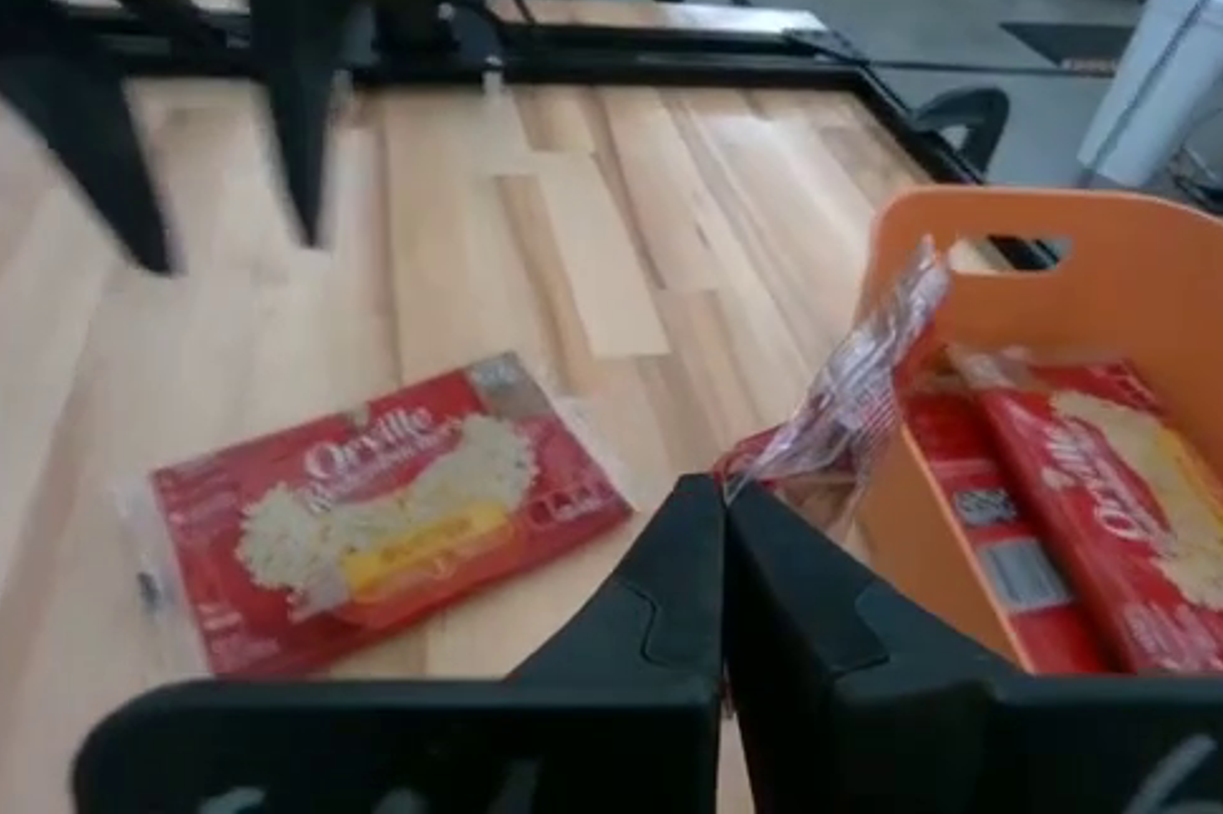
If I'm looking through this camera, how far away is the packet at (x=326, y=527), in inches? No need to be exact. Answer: Somewhere near 13 in.
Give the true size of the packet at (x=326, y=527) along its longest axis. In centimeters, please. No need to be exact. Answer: About 18 cm.
